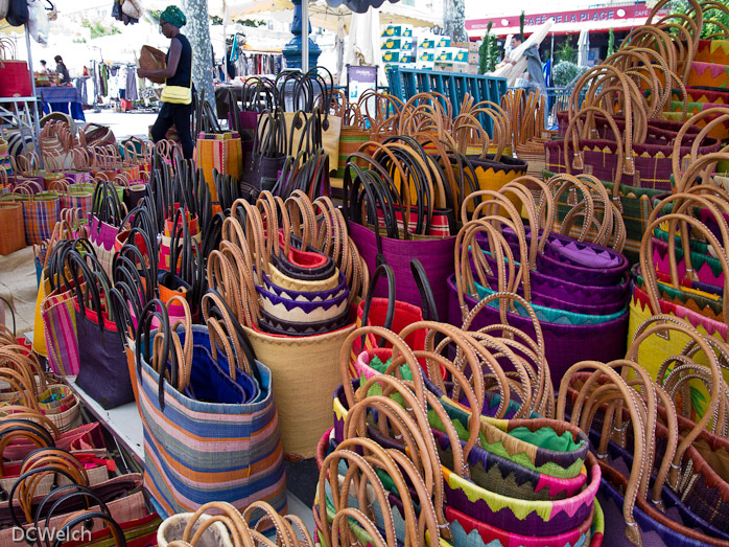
Which of the multicolored striped bag at <206, 416> or pixel <612, 228> is the shorter distance from the camera? Return JSON.
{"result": "multicolored striped bag at <206, 416>"}
dist the purple woven basket at <554, 334> to the multicolored striped bag at <206, 416>? Give it in feet. Return JSON.
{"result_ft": 2.7}
Depth check: is pixel <492, 169> in front of the purple woven basket at <554, 334> from the camera's point of view? Return JSON.
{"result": false}
